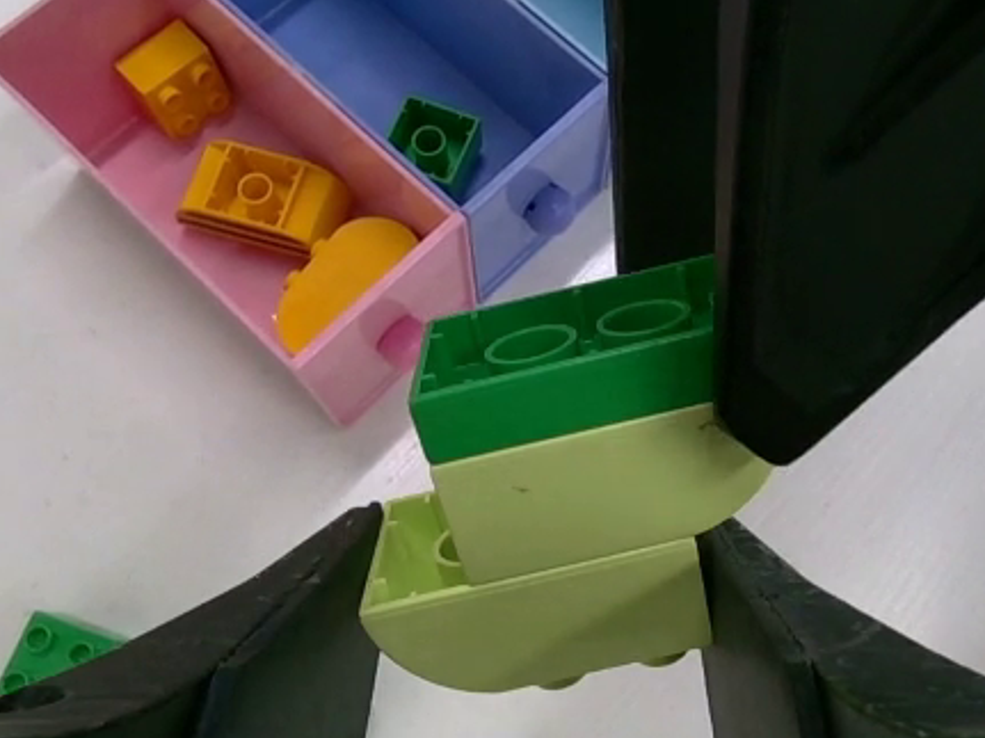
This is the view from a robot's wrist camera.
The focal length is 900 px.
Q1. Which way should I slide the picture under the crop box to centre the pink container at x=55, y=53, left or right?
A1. right

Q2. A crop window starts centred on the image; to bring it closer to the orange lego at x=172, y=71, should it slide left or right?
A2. left

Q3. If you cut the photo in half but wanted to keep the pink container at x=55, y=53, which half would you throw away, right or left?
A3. right

